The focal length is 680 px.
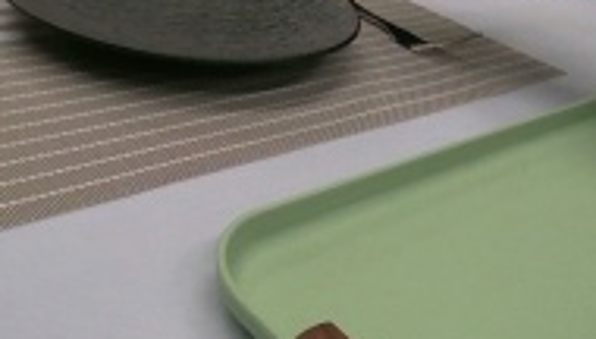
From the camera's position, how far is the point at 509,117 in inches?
15.53

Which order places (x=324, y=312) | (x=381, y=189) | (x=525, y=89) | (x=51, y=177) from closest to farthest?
1. (x=324, y=312)
2. (x=51, y=177)
3. (x=381, y=189)
4. (x=525, y=89)

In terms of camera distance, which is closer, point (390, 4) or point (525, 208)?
point (525, 208)

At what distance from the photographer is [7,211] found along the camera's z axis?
228 millimetres

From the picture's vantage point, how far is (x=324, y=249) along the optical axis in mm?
245

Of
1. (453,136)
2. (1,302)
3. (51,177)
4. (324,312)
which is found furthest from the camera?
(453,136)

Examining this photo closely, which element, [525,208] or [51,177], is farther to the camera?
[525,208]

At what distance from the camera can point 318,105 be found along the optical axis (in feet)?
1.165

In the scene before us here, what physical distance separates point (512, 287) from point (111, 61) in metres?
0.223

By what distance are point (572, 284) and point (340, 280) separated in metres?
0.090

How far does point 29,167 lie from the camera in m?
0.253

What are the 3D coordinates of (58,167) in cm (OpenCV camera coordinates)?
(-9.3, -0.1, 25.7)

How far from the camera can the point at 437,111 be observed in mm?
381

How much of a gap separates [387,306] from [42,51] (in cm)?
22.6

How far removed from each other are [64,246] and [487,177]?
0.622 feet

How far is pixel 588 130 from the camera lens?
387 millimetres

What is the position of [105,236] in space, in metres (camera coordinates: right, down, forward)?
(-0.066, 0.023, 0.228)

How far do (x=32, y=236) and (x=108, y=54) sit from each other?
159 millimetres

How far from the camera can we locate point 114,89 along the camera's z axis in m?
0.324

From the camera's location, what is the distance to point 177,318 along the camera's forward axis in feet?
0.664

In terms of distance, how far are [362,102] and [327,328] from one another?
19.8 cm

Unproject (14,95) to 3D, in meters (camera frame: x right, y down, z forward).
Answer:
(-0.128, -0.033, 0.298)

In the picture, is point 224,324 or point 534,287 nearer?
point 224,324
